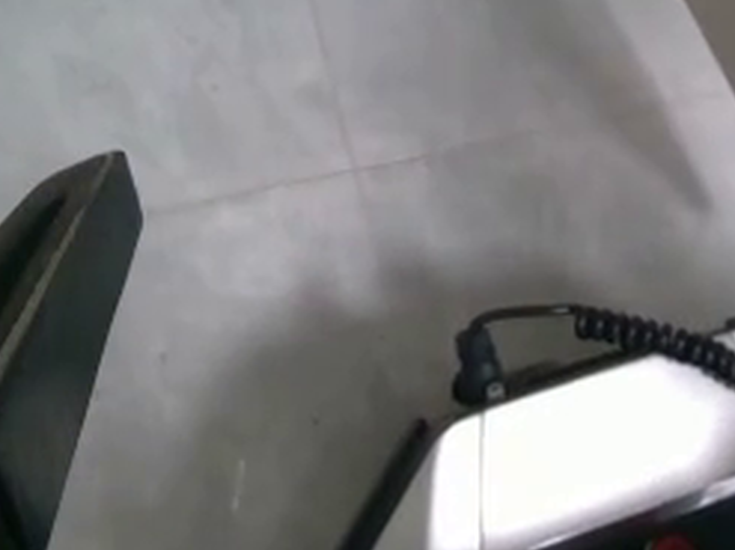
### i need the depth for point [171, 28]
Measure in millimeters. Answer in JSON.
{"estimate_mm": 807}

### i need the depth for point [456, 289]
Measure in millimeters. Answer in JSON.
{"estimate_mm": 801}

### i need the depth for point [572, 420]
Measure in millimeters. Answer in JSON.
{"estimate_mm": 579}

